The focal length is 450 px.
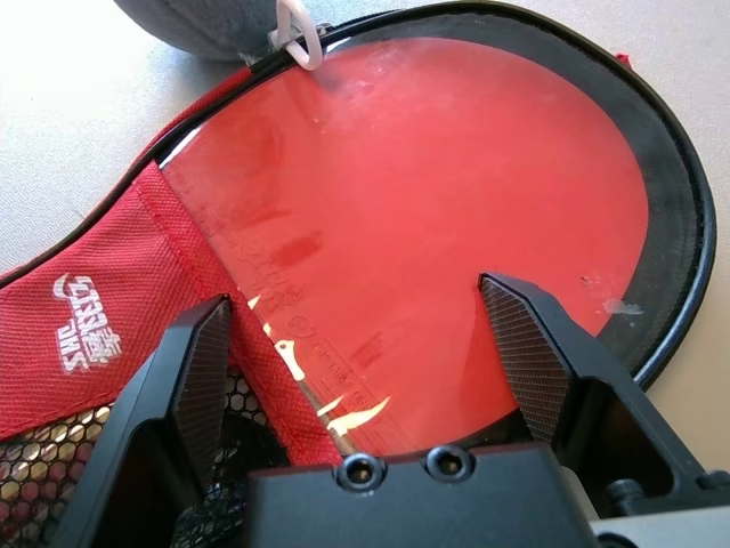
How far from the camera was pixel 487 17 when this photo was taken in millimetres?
172

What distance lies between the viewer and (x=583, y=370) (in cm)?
7.8

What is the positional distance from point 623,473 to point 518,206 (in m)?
0.08

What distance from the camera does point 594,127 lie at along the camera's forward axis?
0.473 ft

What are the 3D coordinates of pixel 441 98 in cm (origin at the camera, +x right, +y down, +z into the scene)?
(2.8, -5.9, 15.1)

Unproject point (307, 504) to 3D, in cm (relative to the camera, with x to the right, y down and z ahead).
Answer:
(-0.6, 2.9, 5.6)

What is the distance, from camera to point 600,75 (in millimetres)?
155

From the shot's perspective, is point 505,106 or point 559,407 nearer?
point 559,407

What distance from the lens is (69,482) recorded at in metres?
0.12

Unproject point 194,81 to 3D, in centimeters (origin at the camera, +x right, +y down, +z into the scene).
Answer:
(-7.3, -8.5, 19.8)

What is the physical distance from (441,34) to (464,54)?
0.54 inches

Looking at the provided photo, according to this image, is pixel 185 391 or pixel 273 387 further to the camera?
pixel 273 387

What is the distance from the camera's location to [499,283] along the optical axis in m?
0.11

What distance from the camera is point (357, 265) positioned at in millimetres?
128

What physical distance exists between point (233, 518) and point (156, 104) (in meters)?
0.17

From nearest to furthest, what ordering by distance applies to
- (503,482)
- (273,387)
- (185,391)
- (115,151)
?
(503,482) < (185,391) < (273,387) < (115,151)

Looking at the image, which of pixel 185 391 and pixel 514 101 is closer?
pixel 185 391

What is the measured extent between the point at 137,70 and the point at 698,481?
0.783 feet

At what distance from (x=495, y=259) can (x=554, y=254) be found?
0.056 feet

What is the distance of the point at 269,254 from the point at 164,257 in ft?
0.10

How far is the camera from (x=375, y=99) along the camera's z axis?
0.15 meters

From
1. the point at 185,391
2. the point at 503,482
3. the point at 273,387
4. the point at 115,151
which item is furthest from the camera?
the point at 115,151

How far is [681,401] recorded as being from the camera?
11.9cm
